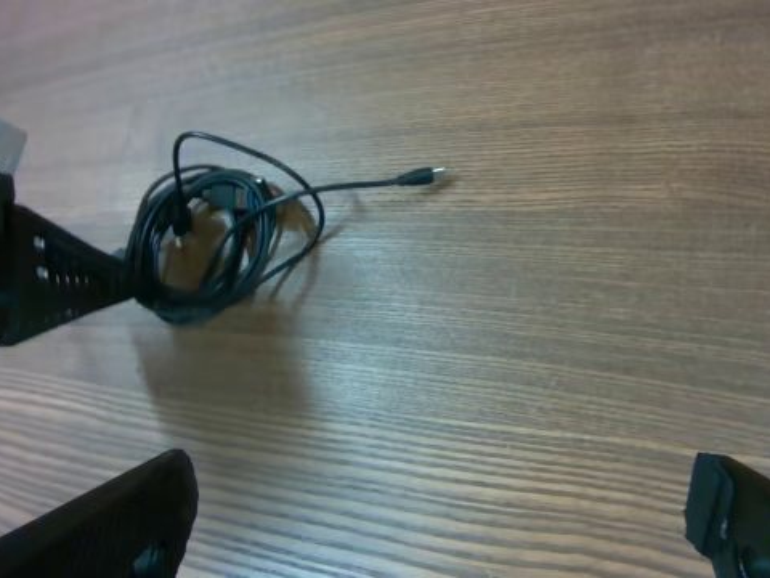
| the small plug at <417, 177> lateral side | left |
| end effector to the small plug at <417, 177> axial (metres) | 0.245 |
